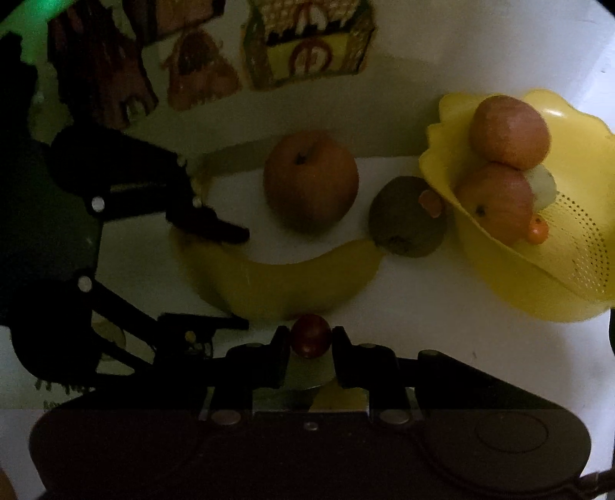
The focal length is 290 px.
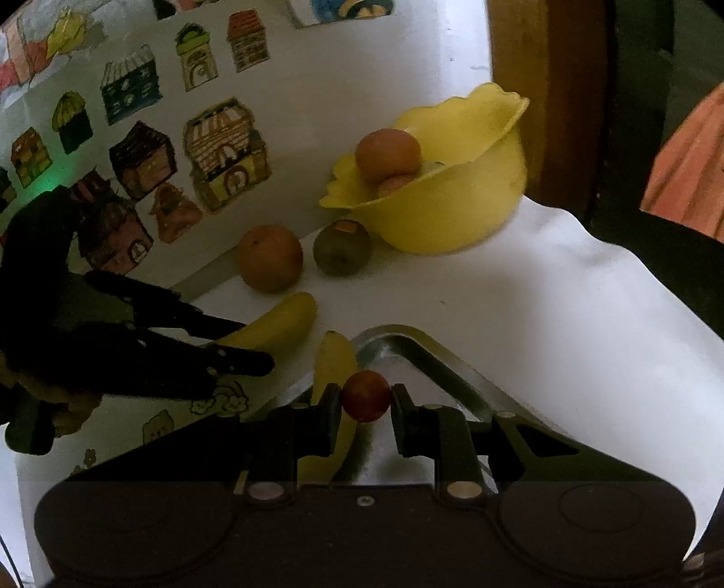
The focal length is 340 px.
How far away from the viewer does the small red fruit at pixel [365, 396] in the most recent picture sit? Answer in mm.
137
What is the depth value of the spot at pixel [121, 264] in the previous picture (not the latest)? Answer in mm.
207
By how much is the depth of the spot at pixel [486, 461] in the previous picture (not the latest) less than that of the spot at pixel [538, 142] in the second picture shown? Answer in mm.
307
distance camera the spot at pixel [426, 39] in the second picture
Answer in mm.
321
